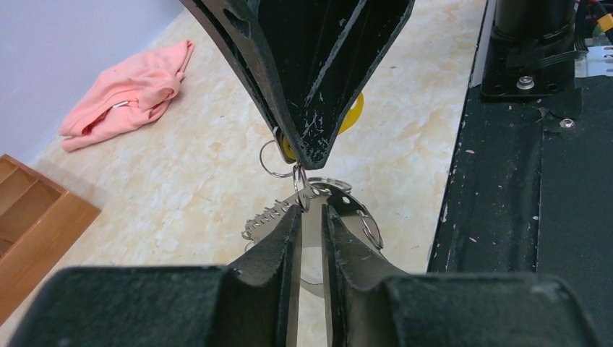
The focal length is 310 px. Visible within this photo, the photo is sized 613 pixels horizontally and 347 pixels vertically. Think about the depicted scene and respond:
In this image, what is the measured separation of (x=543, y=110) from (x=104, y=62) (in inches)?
31.11

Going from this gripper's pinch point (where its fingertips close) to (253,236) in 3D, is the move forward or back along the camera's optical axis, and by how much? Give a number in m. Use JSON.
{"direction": "forward", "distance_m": 0.062}

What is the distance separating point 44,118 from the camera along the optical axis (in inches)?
23.39

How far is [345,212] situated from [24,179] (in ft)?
1.751

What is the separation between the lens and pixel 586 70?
269 millimetres

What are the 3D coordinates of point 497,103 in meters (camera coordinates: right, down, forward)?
(0.171, -0.064, 0.285)

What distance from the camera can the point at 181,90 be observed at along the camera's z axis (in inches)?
20.80

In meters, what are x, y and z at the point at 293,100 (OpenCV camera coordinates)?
(-0.007, -0.027, 0.115)

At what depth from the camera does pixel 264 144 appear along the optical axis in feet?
1.210

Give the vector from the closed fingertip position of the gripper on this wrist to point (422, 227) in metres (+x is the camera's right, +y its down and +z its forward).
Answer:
(0.087, 0.023, 0.095)

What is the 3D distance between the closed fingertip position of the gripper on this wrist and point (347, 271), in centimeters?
7.1

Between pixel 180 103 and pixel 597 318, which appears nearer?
pixel 597 318

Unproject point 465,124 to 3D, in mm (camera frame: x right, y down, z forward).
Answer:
(141, -45, 285)

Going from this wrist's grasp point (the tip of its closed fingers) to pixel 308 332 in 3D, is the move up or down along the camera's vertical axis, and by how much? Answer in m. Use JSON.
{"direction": "down", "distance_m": 0.097}

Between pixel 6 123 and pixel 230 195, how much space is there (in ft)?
1.687

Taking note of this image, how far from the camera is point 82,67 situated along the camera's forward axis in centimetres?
63.9

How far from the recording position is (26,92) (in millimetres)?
568

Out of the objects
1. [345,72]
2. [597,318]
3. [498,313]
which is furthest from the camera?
[597,318]

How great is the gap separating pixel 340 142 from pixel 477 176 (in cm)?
13.4

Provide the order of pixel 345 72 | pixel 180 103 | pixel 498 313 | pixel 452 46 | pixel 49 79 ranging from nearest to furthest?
pixel 498 313 < pixel 345 72 < pixel 452 46 < pixel 180 103 < pixel 49 79

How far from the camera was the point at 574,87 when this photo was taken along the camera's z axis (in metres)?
0.260

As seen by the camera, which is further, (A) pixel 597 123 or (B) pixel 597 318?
(A) pixel 597 123

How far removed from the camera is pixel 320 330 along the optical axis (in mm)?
224

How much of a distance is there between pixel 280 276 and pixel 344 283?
1.6 cm

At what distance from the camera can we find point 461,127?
28.7cm

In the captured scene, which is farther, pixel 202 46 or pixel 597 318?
pixel 202 46

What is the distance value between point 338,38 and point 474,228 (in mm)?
187
